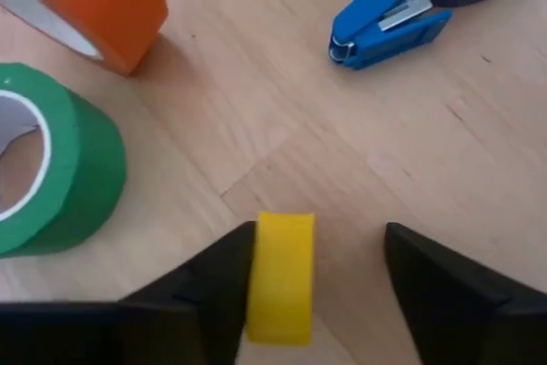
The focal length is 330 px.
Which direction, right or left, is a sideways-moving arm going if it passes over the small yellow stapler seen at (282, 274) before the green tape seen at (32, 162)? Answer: left
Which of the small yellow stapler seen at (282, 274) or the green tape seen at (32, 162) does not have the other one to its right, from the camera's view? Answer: the small yellow stapler
